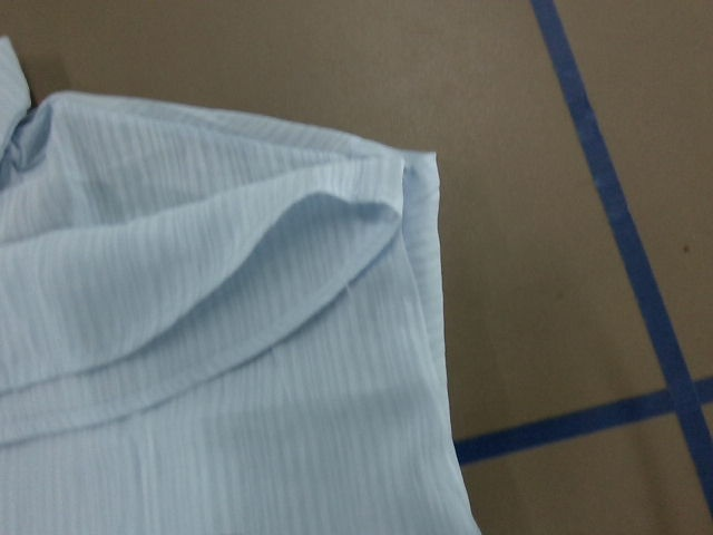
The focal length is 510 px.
(1) Which one is more in the foreground, the surface at column 260, row 511 or the surface at column 287, row 46?
Solution: the surface at column 260, row 511
(2) The surface at column 673, row 145 is how far from the camera?
Solution: 22.1 centimetres
(3) The surface at column 91, row 381 closer than 40 centimetres to the lens? Reply YES or NO.
Solution: YES
(4) Compute the depth of the surface at column 134, row 445 in camera coordinates.
Solution: 22.0 centimetres
(5) distance camera the surface at column 347, row 118
Solution: 23.9 centimetres
(6) Tell me the distance between the camera and the surface at column 313, row 386.
Solution: 21.6 centimetres
